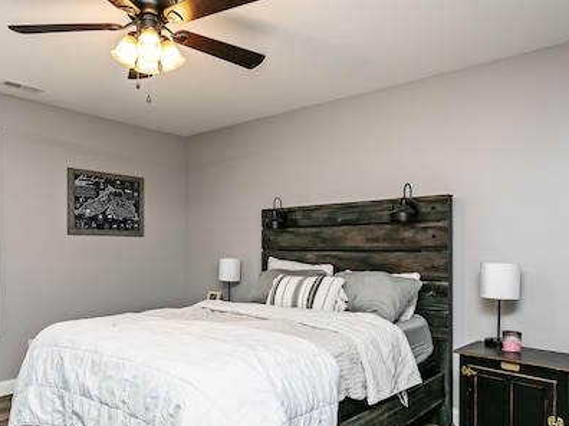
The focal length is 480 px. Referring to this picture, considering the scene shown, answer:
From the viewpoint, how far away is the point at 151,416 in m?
1.94

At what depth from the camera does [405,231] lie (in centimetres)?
383

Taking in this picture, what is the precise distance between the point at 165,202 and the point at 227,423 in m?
3.89

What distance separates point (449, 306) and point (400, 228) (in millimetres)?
682

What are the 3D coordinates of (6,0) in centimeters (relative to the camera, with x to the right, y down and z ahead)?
(-152, -116, 254)

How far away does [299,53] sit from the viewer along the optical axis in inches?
132

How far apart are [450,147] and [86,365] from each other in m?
2.94

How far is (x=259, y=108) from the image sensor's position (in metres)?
4.62

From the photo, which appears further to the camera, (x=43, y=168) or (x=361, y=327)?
(x=43, y=168)

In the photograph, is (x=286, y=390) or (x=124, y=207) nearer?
(x=286, y=390)

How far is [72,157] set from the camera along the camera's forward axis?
453cm

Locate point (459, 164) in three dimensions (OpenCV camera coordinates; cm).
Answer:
(129, -36, 371)

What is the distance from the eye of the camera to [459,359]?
336cm

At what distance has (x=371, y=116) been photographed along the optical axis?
4.18 metres

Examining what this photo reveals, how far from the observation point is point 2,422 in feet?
10.9

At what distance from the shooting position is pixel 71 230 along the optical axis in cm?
449

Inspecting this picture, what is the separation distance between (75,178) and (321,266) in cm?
250

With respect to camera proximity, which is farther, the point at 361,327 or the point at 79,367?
the point at 361,327

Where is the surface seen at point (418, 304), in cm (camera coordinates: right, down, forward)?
(101, 70, 371)

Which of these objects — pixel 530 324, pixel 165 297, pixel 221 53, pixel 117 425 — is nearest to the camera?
pixel 117 425

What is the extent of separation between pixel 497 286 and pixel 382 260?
969 millimetres

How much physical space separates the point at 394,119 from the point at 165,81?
189cm

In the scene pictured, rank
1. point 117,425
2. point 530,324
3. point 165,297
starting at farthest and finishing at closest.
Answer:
point 165,297 → point 530,324 → point 117,425
